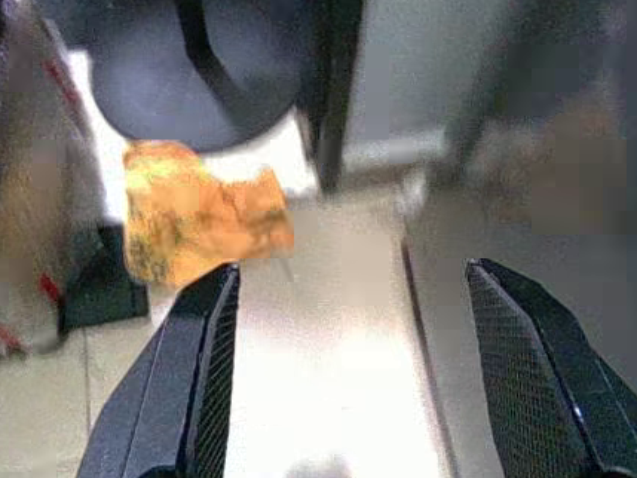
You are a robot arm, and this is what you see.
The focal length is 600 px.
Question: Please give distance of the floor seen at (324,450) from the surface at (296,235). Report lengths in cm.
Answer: 28.3 centimetres.

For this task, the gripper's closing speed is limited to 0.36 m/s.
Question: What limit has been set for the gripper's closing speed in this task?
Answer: 0.36 m/s

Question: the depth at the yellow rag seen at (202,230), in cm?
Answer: 78.2 centimetres.

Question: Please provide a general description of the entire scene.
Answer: The photograph is a blurry view between two dark, textured gripper jaws directed at a pale, brightly lit surface. A crumpled orange-yellow item lies at the upper left beside a large, dark, round object. Grey and brownish areas, too blurred to identify, occupy the right side.

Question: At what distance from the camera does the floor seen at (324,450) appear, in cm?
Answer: 71.4 centimetres.

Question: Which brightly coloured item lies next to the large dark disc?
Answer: A crumpled orange-yellow item resembling cloth

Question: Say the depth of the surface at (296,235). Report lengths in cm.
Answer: 84.1 centimetres.

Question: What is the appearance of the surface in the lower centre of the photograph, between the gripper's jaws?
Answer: It is a pale, smooth-looking surface with a bright glare on it.

